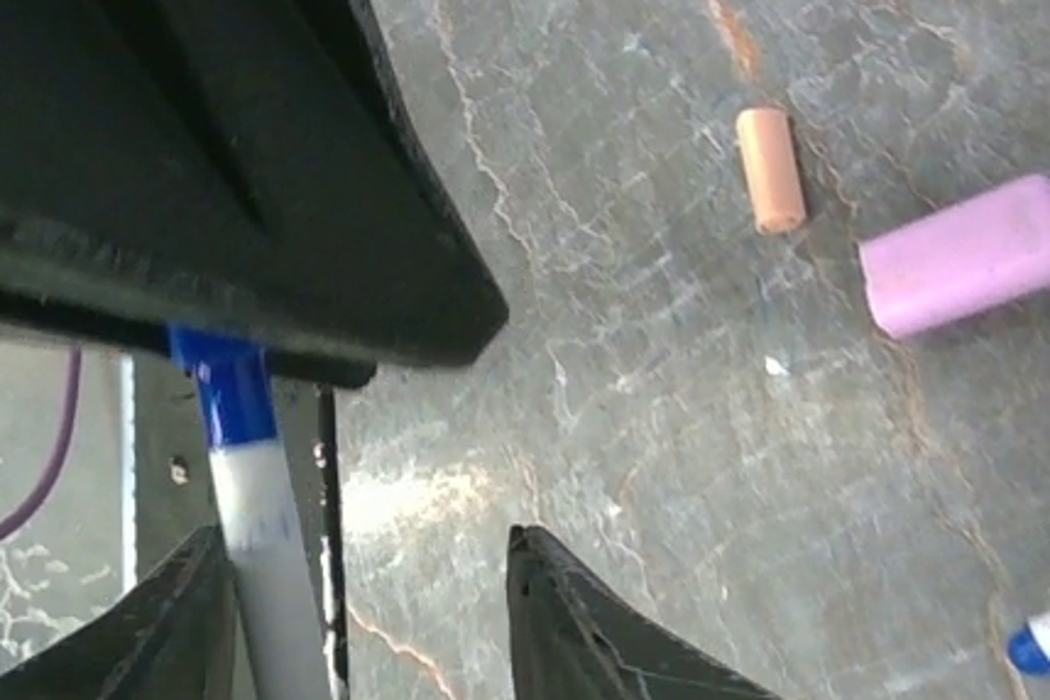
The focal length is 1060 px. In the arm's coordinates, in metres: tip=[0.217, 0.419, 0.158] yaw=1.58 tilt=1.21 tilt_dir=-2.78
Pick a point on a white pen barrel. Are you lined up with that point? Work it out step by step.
White pen barrel: pixel (287, 669)
Where the gripper would land, going straight down: (790, 578)
Offset right in the picture ≈ 0.004 m
Offset up in the picture ≈ -0.017 m
Picture right, in the arm's axes = (cos(yaw), sin(yaw)) = (cos(1.58), sin(1.58)) = (-0.009, 1.000)
Picture up, in the arm's axes = (-sin(yaw), cos(yaw)) = (-1.000, -0.009)
Move = offset right × picture right + offset up × picture up = 0.004 × (-0.009, 1.000) + (-0.017) × (-1.000, -0.009) = (0.017, 0.004) m
New position = tip + move = (0.217, 0.419) + (0.017, 0.004) = (0.234, 0.423) m
Length of the move = √(0.017² + 0.004²) = 0.017 m
Lined up (within 0.02 m)? 0.017 < 0.02, so yes
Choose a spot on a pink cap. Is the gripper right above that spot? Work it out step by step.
Pink cap: pixel (970, 253)
Where the gripper would land, going straight down: (790, 578)
Offset right in the picture ≈ 0.052 m
Offset up in the picture ≈ 0.065 m
Picture right, in the arm's axes = (cos(yaw), sin(yaw)) = (cos(1.58), sin(1.58)) = (-0.009, 1.000)
Picture up, in the arm's axes = (-sin(yaw), cos(yaw)) = (-1.000, -0.009)
Move = offset right × picture right + offset up × picture up = 0.052 × (-0.009, 1.000) + 0.065 × (-1.000, -0.009) = (-0.065, 0.051) m
New position = tip + move = (0.217, 0.419) + (-0.065, 0.051) = (0.152, 0.470) m
Length of the move = √((-0.065)² + 0.051²) = 0.083 m
Lined up (within 0.02 m)? 0.083 ≥ 0.02, so no
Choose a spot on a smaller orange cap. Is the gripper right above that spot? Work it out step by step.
Smaller orange cap: pixel (769, 170)
Where the gripper would land, going straight down: (790, 578)
Offset right in the picture ≈ 0.006 m
Offset up in the picture ≈ 0.101 m
Picture right, in the arm's axes = (cos(yaw), sin(yaw)) = (cos(1.58), sin(1.58)) = (-0.009, 1.000)
Picture up, in the arm's axes = (-sin(yaw), cos(yaw)) = (-1.000, -0.009)
Move = offset right × picture right + offset up × picture up = 0.006 × (-0.009, 1.000) + 0.101 × (-1.000, -0.009) = (-0.101, 0.005) m
New position = tip + move = (0.217, 0.419) + (-0.101, 0.005) = (0.116, 0.424) m
Length of the move = √((-0.101)² + 0.005²) = 0.101 m
Lined up (within 0.02 m)? 0.101 ≥ 0.02, so no
